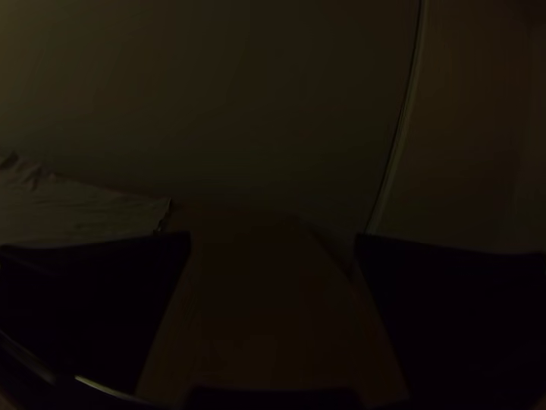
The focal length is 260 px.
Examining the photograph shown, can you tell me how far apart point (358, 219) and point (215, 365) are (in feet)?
2.018

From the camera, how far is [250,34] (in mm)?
485

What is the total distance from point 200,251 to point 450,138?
26.90 inches

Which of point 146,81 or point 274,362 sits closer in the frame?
point 274,362

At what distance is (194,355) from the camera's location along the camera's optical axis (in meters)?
0.200

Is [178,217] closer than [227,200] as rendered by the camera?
Yes

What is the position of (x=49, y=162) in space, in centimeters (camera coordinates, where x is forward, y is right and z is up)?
(47.3, -56.6, 8.4)

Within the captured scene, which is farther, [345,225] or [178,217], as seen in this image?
[345,225]

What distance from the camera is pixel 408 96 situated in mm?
623

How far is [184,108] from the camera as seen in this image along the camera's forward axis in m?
0.516

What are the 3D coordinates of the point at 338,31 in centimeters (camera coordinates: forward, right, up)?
(52.1, 16.3, 42.0)

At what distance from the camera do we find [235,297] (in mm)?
295

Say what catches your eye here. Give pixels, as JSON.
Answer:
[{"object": "shirt", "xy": [24, 209]}]

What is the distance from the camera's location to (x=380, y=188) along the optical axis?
0.714 metres

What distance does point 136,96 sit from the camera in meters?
0.479

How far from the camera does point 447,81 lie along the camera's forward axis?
0.546 metres

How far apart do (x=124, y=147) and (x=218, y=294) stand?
418 millimetres

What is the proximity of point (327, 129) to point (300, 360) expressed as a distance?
0.523 metres
